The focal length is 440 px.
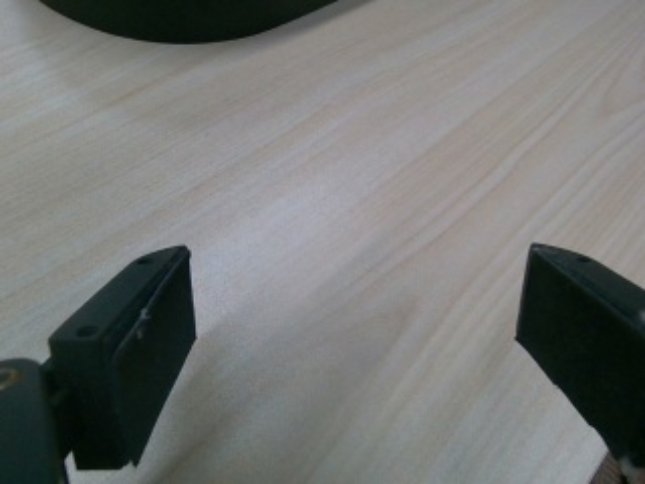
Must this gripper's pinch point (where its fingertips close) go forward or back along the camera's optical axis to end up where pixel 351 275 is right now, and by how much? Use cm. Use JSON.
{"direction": "forward", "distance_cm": 2.7}

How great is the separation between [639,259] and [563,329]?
0.357 ft

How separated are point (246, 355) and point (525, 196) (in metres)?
0.12

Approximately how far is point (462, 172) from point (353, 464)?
110 mm

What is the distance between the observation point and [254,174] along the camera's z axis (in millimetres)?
151

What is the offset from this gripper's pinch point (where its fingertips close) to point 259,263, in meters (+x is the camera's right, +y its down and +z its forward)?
(-0.027, -0.001, 0.024)

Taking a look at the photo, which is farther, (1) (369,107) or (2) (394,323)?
(1) (369,107)

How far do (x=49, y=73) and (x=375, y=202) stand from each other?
124 millimetres

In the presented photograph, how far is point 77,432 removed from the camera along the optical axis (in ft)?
0.20

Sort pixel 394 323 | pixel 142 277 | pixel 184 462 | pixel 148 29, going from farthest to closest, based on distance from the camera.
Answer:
pixel 148 29
pixel 394 323
pixel 184 462
pixel 142 277

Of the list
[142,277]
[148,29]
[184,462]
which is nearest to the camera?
[142,277]

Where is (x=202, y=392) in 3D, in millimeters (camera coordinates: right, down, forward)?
(-33, 41, 118)

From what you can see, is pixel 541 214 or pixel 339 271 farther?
pixel 541 214

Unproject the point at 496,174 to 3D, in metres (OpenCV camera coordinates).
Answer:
(0.068, -0.026, 0.171)

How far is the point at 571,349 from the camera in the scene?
0.270ft

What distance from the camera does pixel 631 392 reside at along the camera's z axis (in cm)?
6.8

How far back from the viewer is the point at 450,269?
14.8cm

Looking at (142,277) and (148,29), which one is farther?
(148,29)

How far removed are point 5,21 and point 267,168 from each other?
112 millimetres

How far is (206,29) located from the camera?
166mm

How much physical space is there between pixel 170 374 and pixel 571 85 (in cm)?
21.0

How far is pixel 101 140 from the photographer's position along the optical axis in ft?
0.48

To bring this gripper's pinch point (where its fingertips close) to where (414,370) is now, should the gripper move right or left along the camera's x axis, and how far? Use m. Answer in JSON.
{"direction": "right", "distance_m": 0.020}

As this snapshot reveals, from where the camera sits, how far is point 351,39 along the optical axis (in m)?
0.19

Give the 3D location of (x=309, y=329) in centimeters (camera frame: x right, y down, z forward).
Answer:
(-0.4, 2.6, 13.1)

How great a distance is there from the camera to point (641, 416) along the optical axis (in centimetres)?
6.7

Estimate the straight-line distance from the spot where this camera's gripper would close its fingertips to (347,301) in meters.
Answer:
0.03
